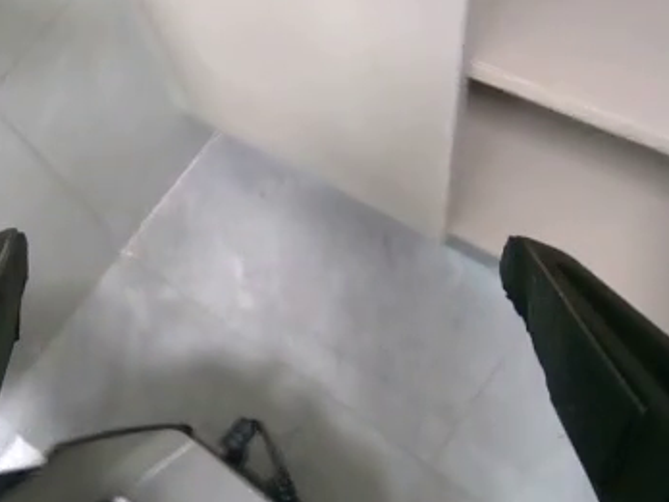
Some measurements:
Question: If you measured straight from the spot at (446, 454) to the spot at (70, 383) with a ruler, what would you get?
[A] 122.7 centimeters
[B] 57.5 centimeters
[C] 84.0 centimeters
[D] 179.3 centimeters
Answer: B

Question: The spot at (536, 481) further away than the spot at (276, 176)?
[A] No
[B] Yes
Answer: A

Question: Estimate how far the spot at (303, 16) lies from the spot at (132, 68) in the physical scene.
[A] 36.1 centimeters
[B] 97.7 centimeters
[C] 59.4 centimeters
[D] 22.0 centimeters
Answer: A

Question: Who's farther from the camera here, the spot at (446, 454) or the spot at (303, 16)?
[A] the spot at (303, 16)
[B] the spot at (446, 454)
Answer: B

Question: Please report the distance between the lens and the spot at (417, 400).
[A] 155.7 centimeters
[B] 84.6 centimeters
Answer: B

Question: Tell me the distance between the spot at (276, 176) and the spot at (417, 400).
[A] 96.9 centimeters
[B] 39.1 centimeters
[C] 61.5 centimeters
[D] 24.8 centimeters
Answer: B

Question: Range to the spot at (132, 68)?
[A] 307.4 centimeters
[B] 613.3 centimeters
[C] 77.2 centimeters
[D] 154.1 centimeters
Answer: C

